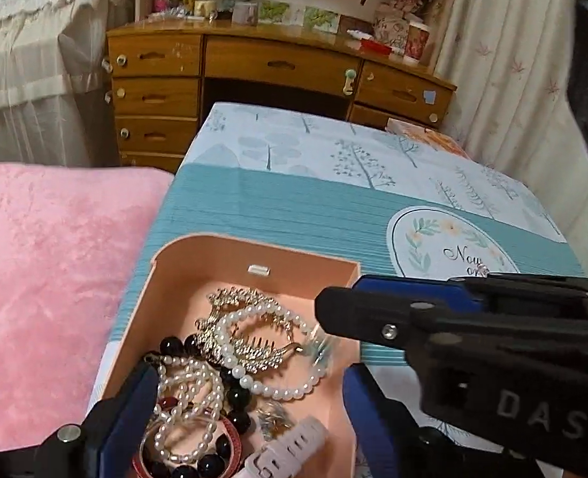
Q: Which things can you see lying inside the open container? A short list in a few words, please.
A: White bead strands, black beads, gold-coloured ornament, pale strap
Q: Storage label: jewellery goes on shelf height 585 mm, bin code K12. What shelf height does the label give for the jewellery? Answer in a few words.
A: 585 mm
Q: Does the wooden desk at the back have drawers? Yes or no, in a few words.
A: Yes, it has several drawers.
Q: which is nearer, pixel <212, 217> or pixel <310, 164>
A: Pixel <212, 217>.
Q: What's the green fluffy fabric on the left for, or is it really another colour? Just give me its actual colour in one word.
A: Pink
